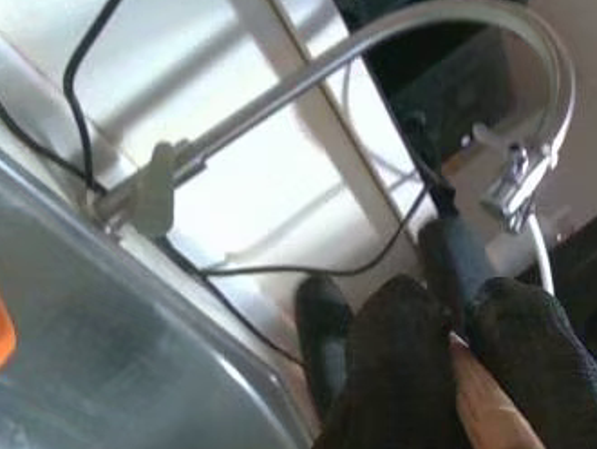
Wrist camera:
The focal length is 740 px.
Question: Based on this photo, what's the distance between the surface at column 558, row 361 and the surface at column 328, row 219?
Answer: 67.9 centimeters

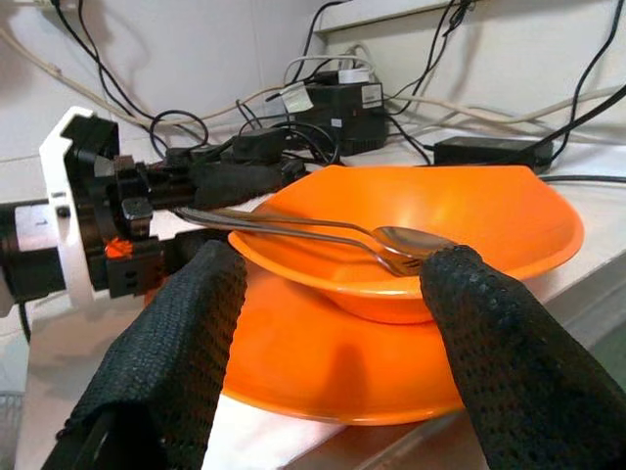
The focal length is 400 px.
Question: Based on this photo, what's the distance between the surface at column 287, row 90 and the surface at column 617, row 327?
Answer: 55.9 centimeters

